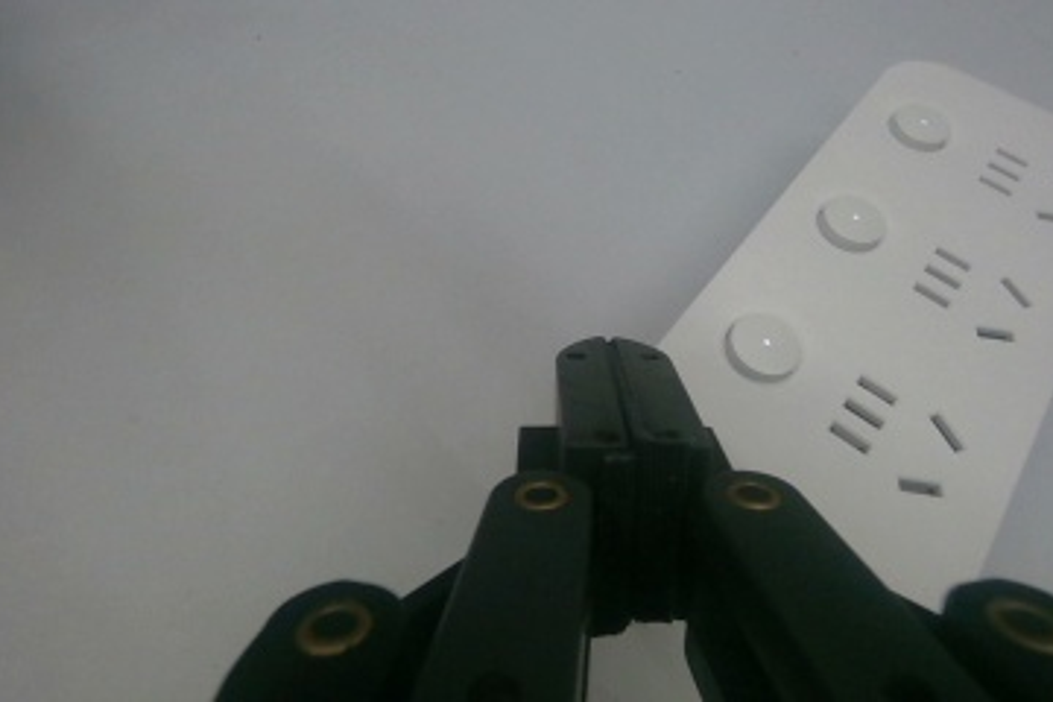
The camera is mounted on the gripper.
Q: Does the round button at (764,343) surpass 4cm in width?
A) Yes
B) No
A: B
